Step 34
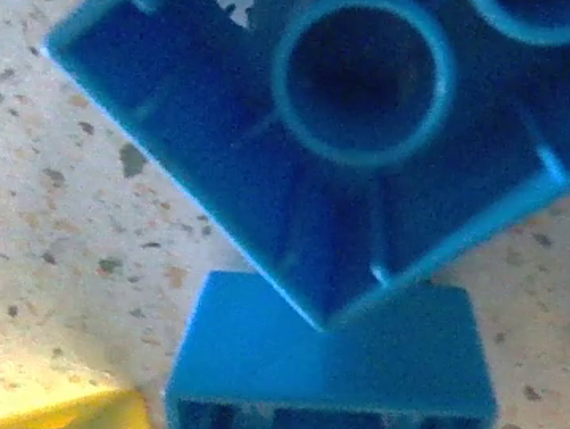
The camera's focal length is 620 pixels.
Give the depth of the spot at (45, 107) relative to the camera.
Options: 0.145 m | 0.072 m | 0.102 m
0.072 m

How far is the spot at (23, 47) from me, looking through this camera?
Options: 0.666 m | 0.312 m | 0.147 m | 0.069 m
0.069 m

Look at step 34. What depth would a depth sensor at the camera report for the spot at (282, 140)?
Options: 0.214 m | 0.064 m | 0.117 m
0.064 m

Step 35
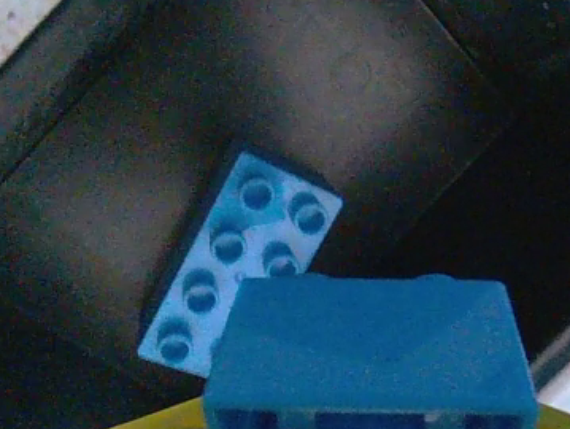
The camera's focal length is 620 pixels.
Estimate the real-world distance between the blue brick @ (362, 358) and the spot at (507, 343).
0.016 m

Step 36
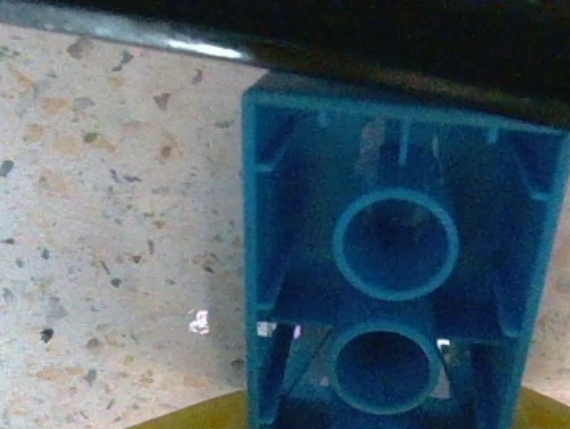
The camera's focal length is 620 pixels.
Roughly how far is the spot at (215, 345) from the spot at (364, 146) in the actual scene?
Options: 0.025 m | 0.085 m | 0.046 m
0.046 m

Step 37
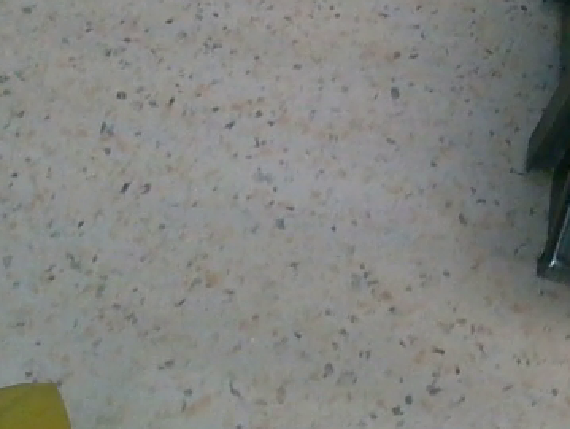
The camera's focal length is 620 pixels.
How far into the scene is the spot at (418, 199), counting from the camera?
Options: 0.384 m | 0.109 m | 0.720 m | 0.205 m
0.205 m

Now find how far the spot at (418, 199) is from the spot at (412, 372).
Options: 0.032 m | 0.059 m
0.059 m

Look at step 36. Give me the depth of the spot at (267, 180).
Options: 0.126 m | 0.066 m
0.066 m

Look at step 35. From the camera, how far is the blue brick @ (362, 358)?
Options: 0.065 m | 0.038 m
0.065 m

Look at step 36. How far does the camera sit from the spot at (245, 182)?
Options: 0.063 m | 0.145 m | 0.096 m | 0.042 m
0.063 m

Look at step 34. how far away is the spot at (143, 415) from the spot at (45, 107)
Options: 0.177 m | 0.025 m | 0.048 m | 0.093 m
0.048 m

